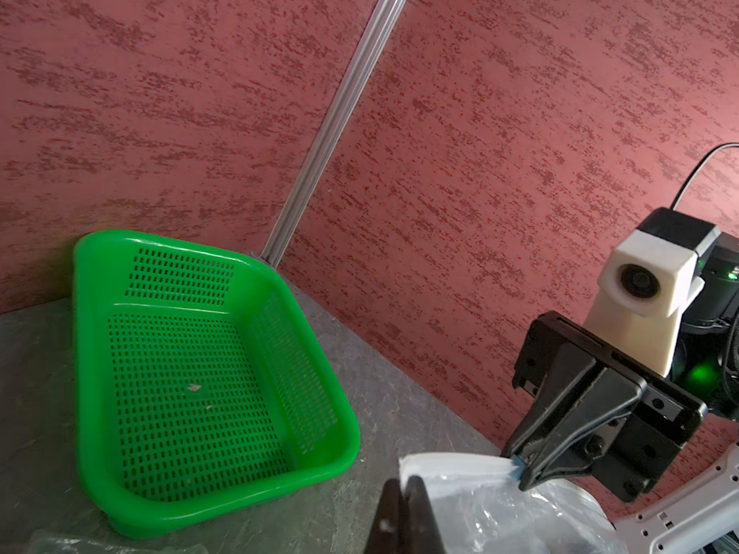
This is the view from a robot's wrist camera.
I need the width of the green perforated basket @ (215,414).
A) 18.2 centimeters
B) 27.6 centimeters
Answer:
B)
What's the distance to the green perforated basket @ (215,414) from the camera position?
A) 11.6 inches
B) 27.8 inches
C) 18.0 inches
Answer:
C)
